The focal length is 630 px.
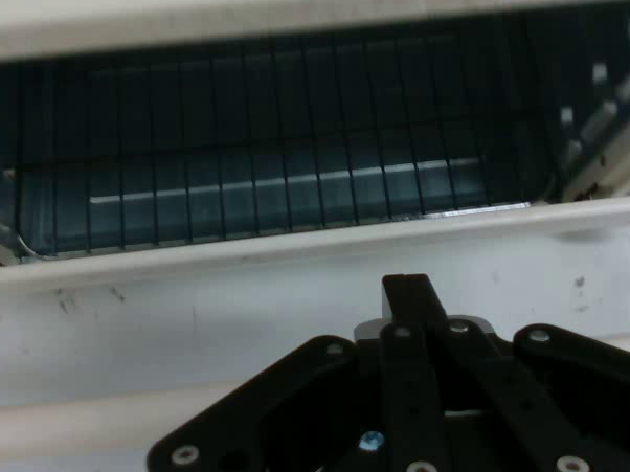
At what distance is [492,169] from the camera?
1.583ft

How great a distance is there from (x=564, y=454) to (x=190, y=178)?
1.387ft

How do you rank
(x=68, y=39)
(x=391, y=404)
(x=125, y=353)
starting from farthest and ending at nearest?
(x=125, y=353), (x=68, y=39), (x=391, y=404)

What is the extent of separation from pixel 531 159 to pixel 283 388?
1.270 feet

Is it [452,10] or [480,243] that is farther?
[480,243]

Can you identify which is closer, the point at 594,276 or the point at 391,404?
the point at 391,404

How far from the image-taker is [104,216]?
480 mm

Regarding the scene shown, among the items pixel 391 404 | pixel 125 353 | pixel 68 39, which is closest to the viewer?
pixel 391 404

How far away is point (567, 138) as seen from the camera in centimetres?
42.1

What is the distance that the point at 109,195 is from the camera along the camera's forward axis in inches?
19.10

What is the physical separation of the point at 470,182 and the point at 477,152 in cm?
2.6

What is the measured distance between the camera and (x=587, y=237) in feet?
1.573

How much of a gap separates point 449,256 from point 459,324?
0.324m

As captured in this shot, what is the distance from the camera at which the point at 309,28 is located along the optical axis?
201 mm

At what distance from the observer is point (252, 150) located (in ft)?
1.628

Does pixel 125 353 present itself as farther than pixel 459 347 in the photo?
Yes

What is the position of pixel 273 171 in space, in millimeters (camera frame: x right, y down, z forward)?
(-32, -51, 491)

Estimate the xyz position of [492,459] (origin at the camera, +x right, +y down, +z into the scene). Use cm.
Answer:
(3.0, 3.8, 10.8)

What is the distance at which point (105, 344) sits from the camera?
0.459 m

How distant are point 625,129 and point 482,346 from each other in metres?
0.254

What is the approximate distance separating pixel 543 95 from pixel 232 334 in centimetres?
27.7

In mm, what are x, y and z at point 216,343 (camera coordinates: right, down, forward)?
(-71, 78, 455)

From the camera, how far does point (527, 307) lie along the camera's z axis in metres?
0.458
